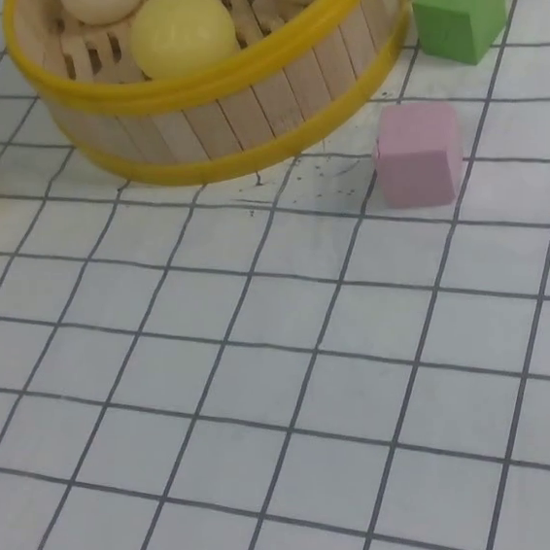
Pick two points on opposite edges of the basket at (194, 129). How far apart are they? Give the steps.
Physical size ≈ 17.7 cm
Edges: (37, 92), (373, 92)
Apparent size = 373 - 37 = 336 px
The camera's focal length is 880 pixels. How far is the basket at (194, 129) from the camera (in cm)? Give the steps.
Distance from the camera = focal length * physical size / apparent size = 880 * 17.7 / 336 = 46.4 cm
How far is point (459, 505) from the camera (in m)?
0.35
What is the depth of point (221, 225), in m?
0.46
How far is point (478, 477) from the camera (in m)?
0.35
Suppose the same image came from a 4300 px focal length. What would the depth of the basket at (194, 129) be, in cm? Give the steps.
Distance from the camera = focal length * physical size / apparent size = 4300 * 17.7 / 336 = 226.5 cm
